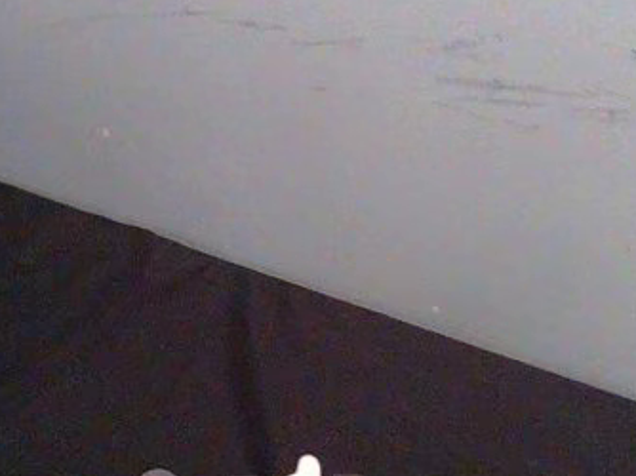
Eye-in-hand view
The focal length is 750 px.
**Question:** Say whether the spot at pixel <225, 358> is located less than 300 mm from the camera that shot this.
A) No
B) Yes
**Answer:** A

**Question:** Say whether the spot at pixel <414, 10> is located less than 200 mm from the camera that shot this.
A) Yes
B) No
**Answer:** B

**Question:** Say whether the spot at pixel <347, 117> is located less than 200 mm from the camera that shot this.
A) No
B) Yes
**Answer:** A

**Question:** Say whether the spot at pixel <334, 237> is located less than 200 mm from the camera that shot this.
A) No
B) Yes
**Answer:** A

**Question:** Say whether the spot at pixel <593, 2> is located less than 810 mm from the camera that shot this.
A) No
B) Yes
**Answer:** B

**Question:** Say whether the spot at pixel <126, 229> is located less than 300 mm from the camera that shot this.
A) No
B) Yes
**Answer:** A

